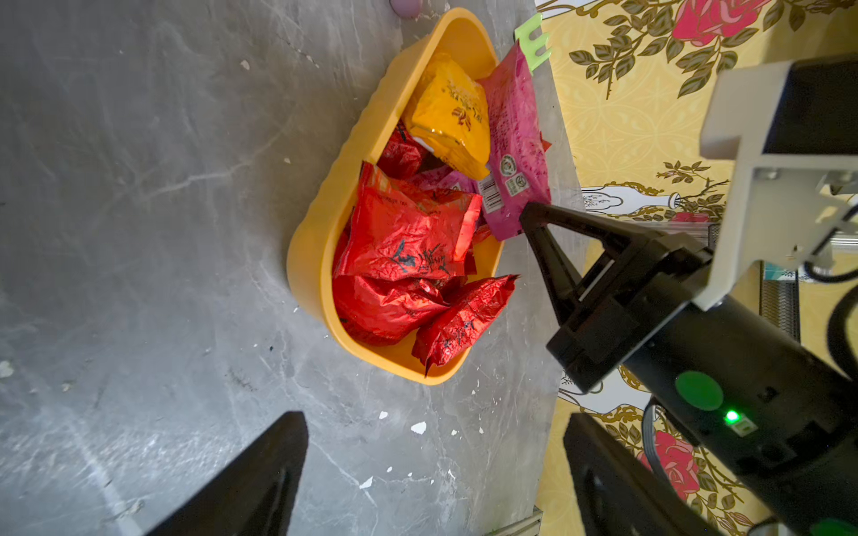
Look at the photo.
Fingertips to the red tea bag near x=478, y=304: how far, in cm? Round it. Leave out the unit.

13

